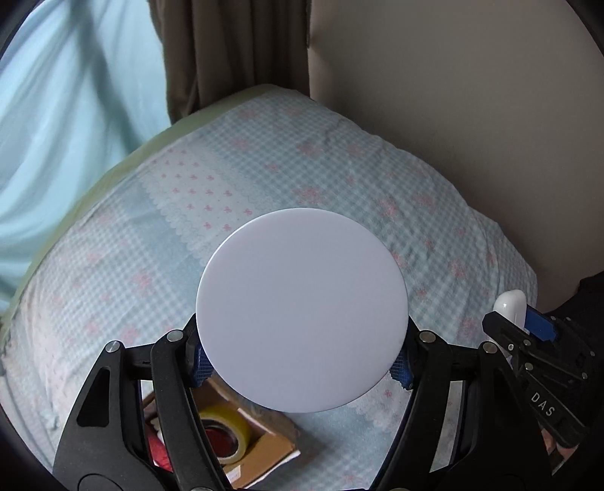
**How far away does the spot at (425, 73) sit from the point where this was shot? Answer in a sentence.**
It's about 459 mm away.

**What's the range from the camera to the spot at (391, 187)? Answer in a sentence.**
Its depth is about 467 mm.

**Distance of the spot at (434, 191) relative to the spot at (199, 347)? Tell me briefly.**
About 545 mm apart.

